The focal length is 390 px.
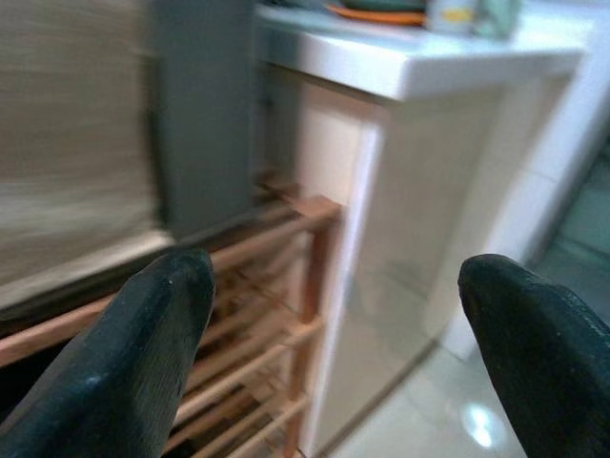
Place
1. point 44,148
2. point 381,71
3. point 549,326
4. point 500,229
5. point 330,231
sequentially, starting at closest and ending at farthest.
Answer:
1. point 549,326
2. point 44,148
3. point 381,71
4. point 330,231
5. point 500,229

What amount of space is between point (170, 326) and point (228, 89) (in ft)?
0.81

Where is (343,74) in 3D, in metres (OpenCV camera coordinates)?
(0.033, -0.141, 0.355)

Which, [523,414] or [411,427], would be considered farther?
[411,427]

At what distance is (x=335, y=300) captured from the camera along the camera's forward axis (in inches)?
20.11

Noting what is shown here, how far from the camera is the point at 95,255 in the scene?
0.26 metres

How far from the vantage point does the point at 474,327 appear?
95 millimetres

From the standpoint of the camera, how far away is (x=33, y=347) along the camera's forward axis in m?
0.25

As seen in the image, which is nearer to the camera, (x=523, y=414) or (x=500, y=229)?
(x=523, y=414)

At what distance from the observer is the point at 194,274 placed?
85 mm

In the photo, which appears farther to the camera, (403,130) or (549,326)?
(403,130)

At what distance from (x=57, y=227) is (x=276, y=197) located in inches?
8.87

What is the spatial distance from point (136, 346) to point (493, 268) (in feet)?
0.25

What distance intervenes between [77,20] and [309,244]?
33.0 cm

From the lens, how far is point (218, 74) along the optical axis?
0.892ft

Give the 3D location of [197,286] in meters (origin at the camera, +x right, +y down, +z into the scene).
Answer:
(-0.024, 0.013, 0.086)

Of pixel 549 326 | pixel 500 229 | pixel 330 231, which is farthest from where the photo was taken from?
pixel 500 229

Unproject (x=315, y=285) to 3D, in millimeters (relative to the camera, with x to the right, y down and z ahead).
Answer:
(9, 74, 508)

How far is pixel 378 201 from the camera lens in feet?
1.45

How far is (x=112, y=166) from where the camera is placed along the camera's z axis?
0.808 feet

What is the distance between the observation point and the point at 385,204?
0.45 meters

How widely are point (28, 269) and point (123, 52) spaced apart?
0.466ft

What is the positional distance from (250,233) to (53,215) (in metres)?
0.17
